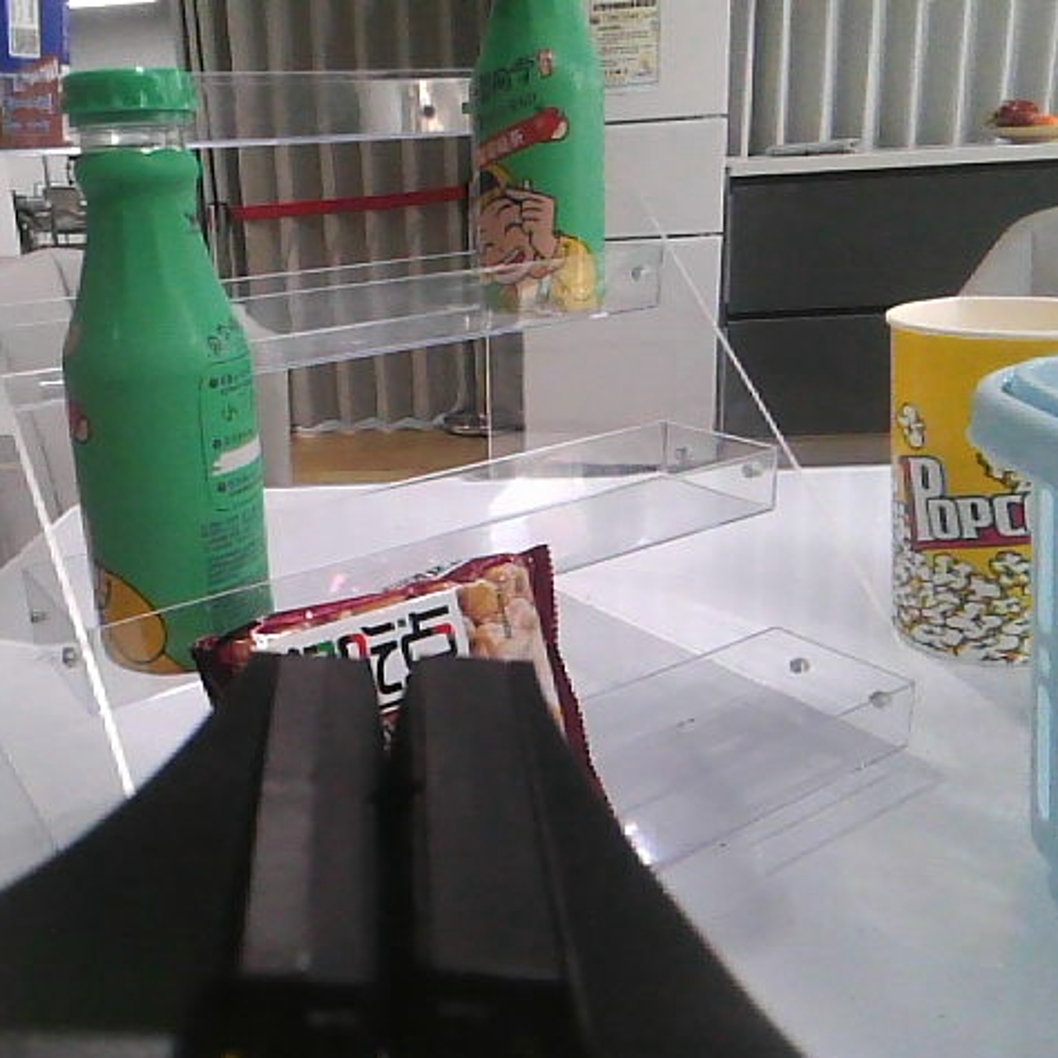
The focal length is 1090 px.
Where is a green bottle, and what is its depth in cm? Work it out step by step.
Pixel: (159, 380)
Opposite edges: (64, 379), (250, 357)
Span in the image = √((250 - 64)² + (379 - 357)²) = 187 px
Real span ≈ 6.3 cm
Depth = focal length · real span / span in the image = 1090 · 6.3 / 187 = 36.7 cm
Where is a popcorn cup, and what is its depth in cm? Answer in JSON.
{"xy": [958, 507], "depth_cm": 56.4}
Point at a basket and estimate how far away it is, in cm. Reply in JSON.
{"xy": [1039, 422], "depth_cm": 33.7}
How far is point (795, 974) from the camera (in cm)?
37.7
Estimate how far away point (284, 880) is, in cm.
7.5
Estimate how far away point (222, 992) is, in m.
0.065
